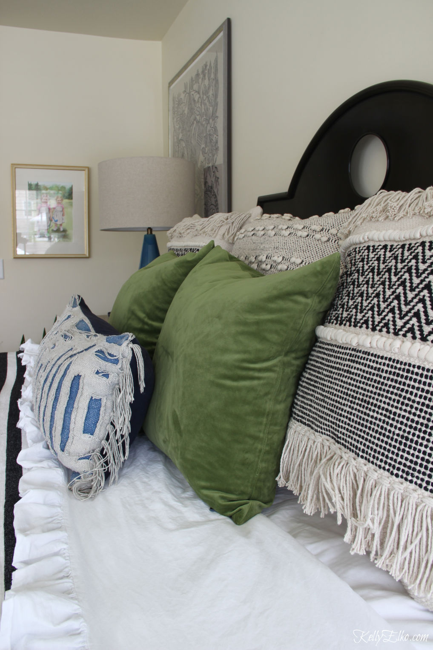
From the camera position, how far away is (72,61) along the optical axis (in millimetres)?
2918

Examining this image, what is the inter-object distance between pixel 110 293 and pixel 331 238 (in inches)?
94.9

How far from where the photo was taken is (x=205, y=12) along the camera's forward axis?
2.23 metres

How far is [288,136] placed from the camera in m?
1.58

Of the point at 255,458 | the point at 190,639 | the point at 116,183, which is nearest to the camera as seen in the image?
the point at 190,639

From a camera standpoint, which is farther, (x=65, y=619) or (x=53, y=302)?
(x=53, y=302)

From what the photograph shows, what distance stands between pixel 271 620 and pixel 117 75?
126 inches

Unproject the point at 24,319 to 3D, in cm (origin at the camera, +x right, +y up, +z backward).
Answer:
(-122, 4, -302)

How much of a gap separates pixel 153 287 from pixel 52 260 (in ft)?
6.98

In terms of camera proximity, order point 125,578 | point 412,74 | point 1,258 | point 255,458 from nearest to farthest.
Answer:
point 125,578
point 255,458
point 412,74
point 1,258

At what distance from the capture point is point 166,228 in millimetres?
2336

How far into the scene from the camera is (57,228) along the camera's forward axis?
9.89ft

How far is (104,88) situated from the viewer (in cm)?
299

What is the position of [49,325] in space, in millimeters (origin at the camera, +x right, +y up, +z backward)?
(-1087, -1, -3090)

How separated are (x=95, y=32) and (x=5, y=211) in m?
1.22

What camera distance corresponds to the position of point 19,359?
1.73 meters

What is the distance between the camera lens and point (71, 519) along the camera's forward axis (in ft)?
2.36

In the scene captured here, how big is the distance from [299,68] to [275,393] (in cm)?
120

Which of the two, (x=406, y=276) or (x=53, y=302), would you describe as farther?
(x=53, y=302)

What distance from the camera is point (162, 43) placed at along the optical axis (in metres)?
3.03

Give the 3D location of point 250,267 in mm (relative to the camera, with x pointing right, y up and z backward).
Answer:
(73, 121, -1009)

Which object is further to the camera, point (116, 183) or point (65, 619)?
point (116, 183)

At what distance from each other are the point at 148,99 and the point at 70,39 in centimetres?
56
